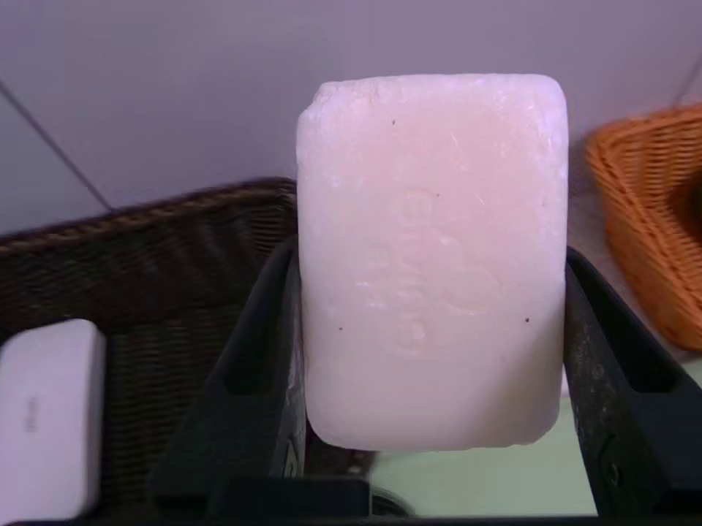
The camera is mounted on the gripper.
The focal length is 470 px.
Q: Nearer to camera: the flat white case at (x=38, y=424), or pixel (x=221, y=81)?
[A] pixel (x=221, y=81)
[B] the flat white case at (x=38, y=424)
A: A
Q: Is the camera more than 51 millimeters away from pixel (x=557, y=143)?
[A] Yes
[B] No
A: A
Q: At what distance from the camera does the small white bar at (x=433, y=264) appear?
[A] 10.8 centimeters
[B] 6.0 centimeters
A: A
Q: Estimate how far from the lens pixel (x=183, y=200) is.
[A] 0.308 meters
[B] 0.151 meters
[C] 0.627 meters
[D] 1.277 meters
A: A
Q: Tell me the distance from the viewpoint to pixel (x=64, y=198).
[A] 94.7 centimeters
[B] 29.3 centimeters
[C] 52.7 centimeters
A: B
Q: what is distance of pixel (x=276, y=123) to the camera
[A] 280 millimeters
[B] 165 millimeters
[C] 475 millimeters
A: A
